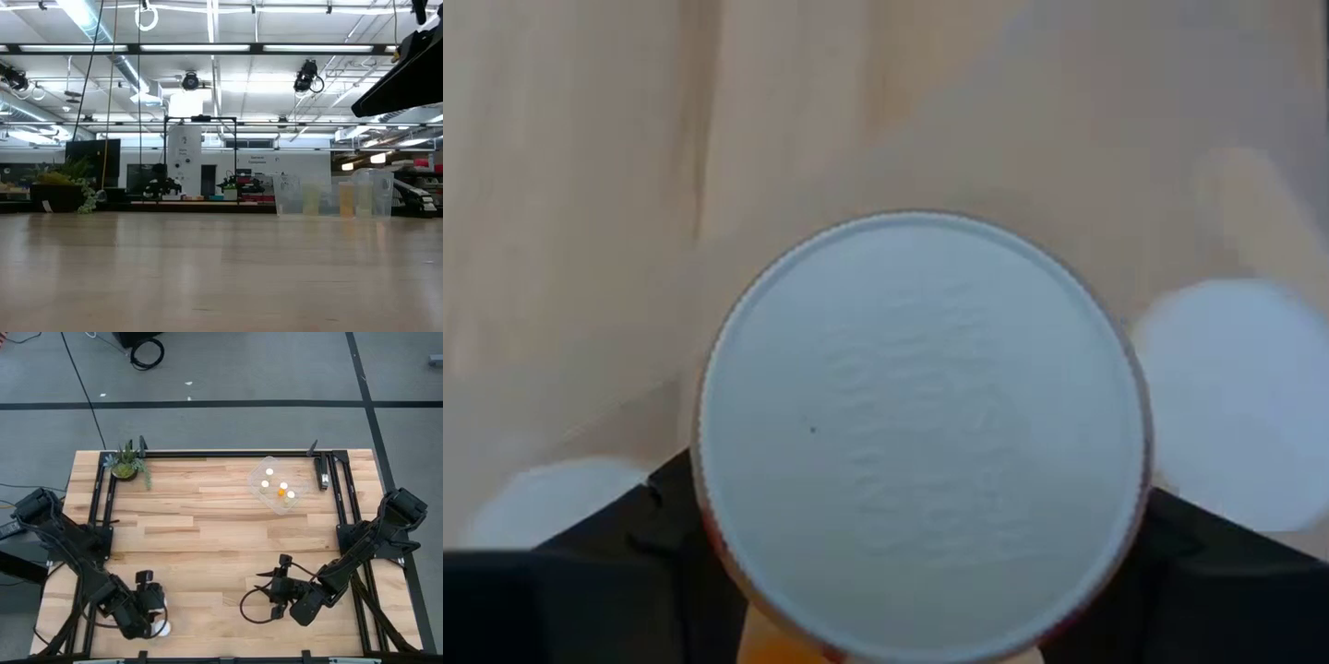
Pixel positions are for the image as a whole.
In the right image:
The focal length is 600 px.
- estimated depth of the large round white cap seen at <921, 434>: 6.0 centimeters
